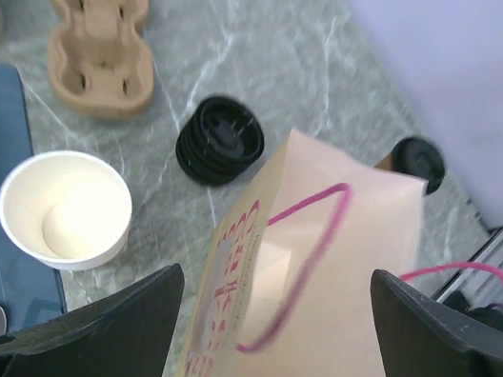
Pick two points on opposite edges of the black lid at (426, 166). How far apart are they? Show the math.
Physical size ≈ 8.1 cm
Edges: (397, 145), (443, 178)
Apparent size = √((443 − 397)² + (178 − 145)²) = 57 px
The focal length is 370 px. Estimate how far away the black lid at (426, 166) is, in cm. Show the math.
Depth = focal length × physical size ÷ apparent size = 370 × 8.1 ÷ 57 = 52.6 cm
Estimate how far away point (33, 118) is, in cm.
42.7
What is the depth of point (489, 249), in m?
0.681
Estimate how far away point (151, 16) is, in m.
0.518
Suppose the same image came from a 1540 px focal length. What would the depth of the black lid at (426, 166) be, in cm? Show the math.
Depth = focal length × physical size ÷ apparent size = 1540 × 8.1 ÷ 57 = 218.8 cm
